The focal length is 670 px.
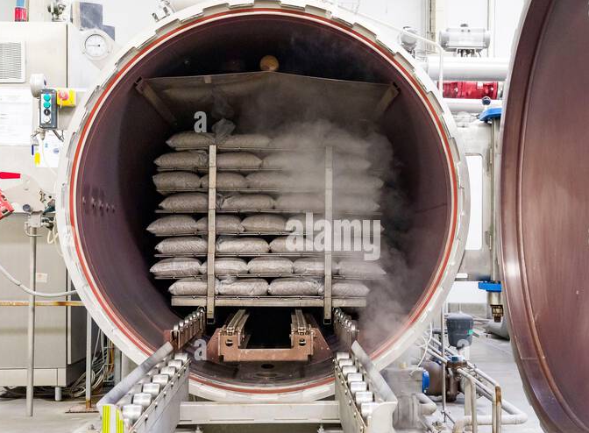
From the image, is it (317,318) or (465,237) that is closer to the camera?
(465,237)

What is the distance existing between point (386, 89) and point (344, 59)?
0.22 meters

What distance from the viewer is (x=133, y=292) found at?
2606 millimetres

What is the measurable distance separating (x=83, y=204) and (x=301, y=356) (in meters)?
0.89

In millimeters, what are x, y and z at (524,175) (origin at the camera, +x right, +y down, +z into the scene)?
(742, -130, 2148)

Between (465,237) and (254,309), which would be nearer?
(465,237)

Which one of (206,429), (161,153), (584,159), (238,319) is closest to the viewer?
(584,159)

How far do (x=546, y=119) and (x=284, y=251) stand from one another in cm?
121

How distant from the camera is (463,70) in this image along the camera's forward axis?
5056 millimetres

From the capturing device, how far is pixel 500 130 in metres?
2.17

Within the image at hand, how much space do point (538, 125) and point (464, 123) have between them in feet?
1.82

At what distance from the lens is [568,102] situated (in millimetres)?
1939

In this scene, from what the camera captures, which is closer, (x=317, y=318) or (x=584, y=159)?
(x=584, y=159)

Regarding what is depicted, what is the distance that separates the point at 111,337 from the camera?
7.10 feet

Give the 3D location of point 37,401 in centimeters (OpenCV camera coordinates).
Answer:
(-137, 99, 360)

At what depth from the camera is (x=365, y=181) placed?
3029 millimetres

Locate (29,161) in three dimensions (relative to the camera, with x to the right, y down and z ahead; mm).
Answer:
(-1256, -252, 3317)

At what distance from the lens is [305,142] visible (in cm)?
304

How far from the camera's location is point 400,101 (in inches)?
113

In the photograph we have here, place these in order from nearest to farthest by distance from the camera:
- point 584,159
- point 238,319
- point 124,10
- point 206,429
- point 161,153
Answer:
point 584,159, point 206,429, point 238,319, point 161,153, point 124,10

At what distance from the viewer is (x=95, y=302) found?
2.13 m

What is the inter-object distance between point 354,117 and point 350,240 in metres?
0.58

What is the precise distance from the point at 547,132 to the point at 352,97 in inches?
45.6
